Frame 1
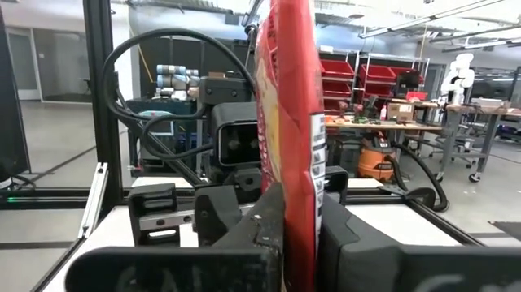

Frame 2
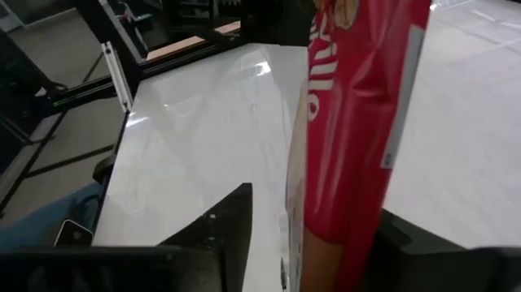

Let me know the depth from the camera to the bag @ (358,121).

approximately 6 cm

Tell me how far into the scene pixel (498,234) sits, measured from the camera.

approximately 21 cm

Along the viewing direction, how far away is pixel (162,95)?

approximately 54 cm

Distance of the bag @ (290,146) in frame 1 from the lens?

approximately 7 cm

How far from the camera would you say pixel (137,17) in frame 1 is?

approximately 398 cm

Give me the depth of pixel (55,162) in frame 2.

approximately 221 cm

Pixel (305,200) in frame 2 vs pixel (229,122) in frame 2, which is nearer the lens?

pixel (305,200) in frame 2

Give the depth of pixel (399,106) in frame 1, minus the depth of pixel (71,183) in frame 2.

131 cm

